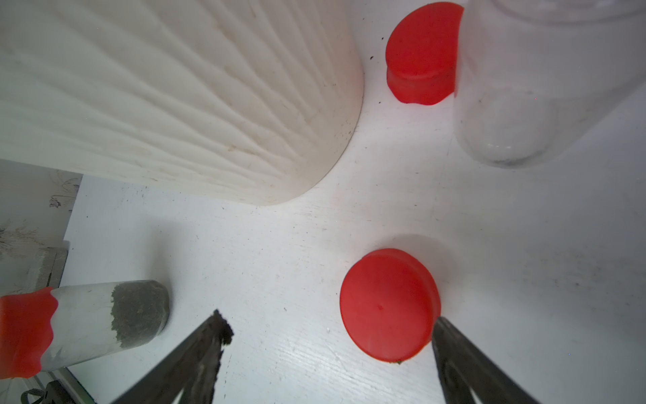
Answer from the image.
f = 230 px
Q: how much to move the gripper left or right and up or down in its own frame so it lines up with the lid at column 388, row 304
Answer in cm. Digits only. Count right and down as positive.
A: 4.1, 3.9
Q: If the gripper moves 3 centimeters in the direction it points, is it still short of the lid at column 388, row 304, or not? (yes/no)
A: Yes
